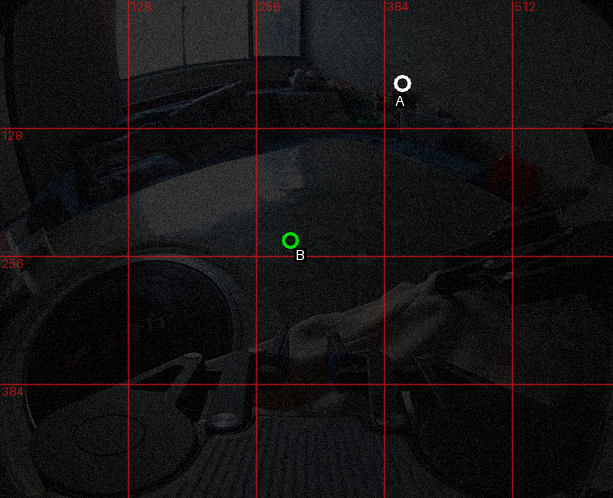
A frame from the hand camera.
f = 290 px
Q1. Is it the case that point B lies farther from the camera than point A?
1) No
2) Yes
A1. 1

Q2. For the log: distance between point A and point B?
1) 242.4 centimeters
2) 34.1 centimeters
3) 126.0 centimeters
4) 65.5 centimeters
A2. 1

